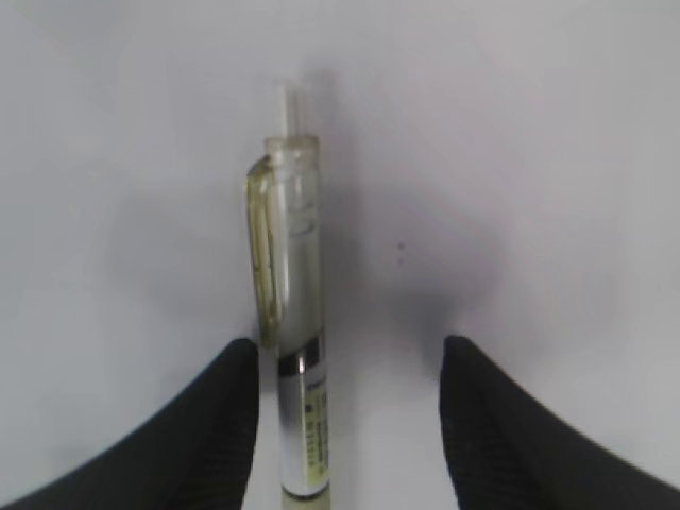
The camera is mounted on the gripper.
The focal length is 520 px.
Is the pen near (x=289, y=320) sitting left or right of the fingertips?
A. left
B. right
A
